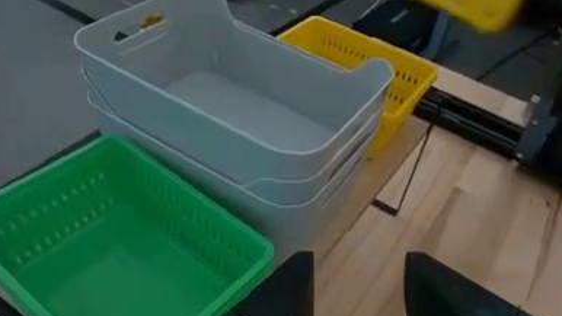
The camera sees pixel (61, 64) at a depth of 2331 millimetres.
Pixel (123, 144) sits 336 millimetres from the camera.
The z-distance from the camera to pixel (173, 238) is 349 millimetres.
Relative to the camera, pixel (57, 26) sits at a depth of 2583 millimetres.
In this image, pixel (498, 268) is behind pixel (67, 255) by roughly 214 millimetres.
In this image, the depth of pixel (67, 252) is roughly 336 millimetres.
